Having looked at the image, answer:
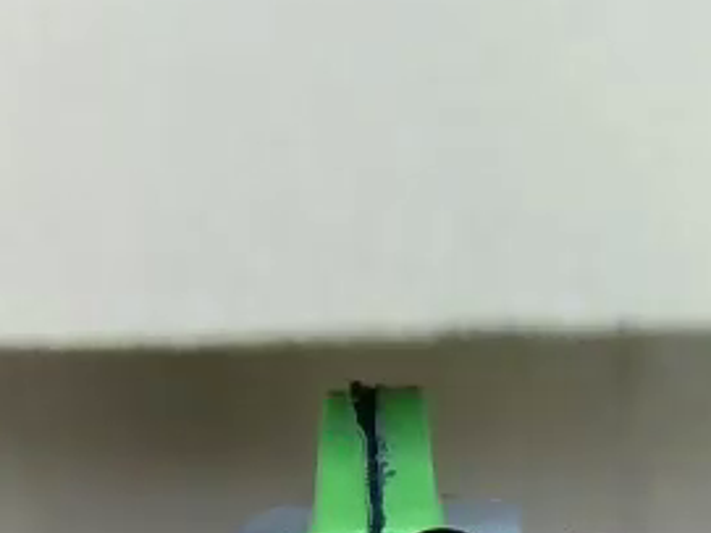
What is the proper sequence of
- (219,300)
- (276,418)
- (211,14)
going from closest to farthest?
(219,300), (211,14), (276,418)

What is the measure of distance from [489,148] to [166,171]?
46 mm

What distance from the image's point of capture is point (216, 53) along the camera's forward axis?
0.459ft

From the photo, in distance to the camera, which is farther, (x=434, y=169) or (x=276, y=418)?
(x=276, y=418)

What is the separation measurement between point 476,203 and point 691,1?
5.6cm

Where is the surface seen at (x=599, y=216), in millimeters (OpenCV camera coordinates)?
(34, -7, 130)

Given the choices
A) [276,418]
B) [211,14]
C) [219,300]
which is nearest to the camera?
[219,300]

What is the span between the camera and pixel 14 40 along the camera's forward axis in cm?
14.0

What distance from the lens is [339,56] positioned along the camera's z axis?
0.460ft

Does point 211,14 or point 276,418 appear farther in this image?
point 276,418

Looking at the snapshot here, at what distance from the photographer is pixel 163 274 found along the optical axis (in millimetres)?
124

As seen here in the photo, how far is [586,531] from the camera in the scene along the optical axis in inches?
8.90

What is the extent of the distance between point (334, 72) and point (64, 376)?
133 millimetres

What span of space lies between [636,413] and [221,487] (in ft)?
0.349

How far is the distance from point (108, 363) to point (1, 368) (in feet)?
0.096

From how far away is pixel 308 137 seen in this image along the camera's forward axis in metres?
0.134

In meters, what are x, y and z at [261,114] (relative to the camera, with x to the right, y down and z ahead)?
(-0.014, -0.022, 0.136)

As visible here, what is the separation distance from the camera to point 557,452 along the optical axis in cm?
23.3

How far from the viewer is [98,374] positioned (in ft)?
0.774

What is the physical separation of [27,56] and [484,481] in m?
0.150

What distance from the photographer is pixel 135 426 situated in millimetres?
232

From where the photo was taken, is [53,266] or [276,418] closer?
[53,266]

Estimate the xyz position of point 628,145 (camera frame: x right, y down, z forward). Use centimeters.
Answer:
(4.0, -1.7, 13.5)
